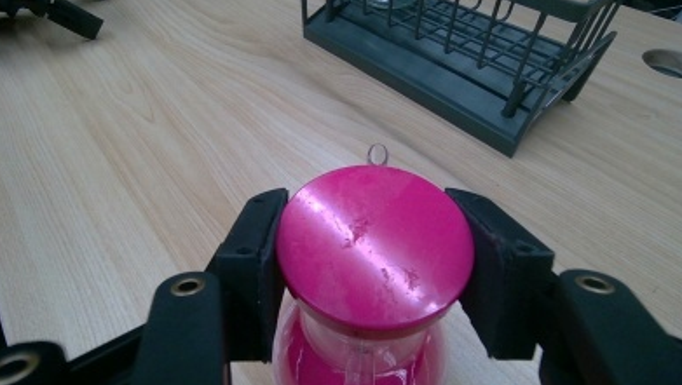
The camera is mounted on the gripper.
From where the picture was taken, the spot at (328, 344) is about 8.4 centimetres away.
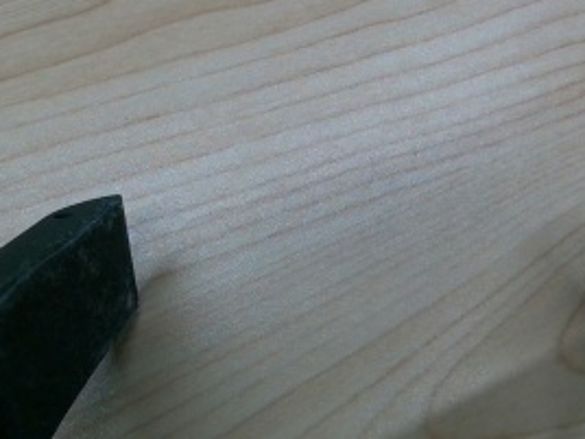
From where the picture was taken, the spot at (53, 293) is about 6.5 centimetres away.
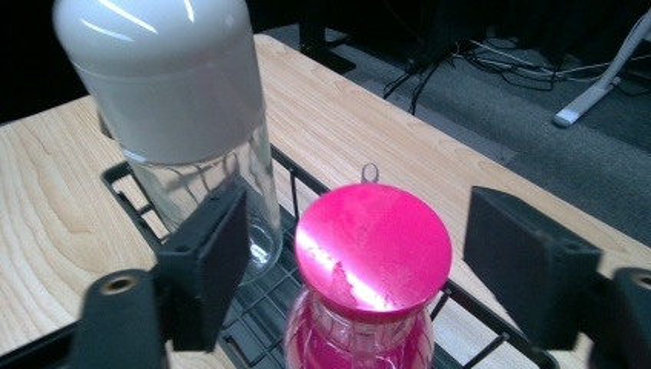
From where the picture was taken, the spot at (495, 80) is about 160.1 centimetres away.
